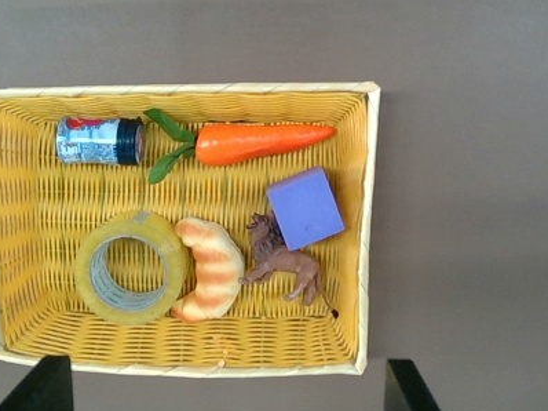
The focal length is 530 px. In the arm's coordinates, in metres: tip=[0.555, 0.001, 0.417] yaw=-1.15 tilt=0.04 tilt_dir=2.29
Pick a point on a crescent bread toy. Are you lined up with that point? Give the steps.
Crescent bread toy: pixel (212, 265)
Spot straight below the gripper: (267, 190)
Gap right in the image ~ -0.058 m
Gap up in the image ~ -0.080 m
Image right, in the arm's axes = (cos(yaw), sin(yaw)) = (cos(-1.15), sin(-1.15)) = (0.408, -0.913)
Image up, in the arm's axes = (-sin(yaw), cos(yaw)) = (0.913, 0.408)
Move = gap right * image right + gap up * image up = -0.058 * (0.408, -0.913) + (-0.080) * (0.913, 0.408) = (-0.097, 0.020) m
Goal = tip + move = (0.555, 0.001) + (-0.097, 0.020) = (0.458, 0.021) m
Distance to move = sqrt((-0.097)**2 + 0.020**2) = 0.099 m
Lined up (within 0.02 m)? 0.099 >= 0.02, so no
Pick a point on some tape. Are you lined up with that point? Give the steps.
Tape: pixel (90, 282)
Spot straight below the gripper: (267, 190)
Gap right in the image ~ -0.183 m
Gap up in the image ~ -0.093 m
Image right, in the arm's axes = (cos(yaw), sin(yaw)) = (cos(-1.15), sin(-1.15)) = (0.408, -0.913)
Image up, in the arm's axes = (-sin(yaw), cos(yaw)) = (0.913, 0.408)
Move = gap right * image right + gap up * image up = -0.183 * (0.408, -0.913) + (-0.093) * (0.913, 0.408) = (-0.160, 0.129) m
Goal = tip + move = (0.555, 0.001) + (-0.160, 0.129) = (0.395, 0.130) m
Distance to move = sqrt((-0.160)**2 + 0.129**2) = 0.206 m
Lined up (within 0.02 m)? 0.206 >= 0.02, so no
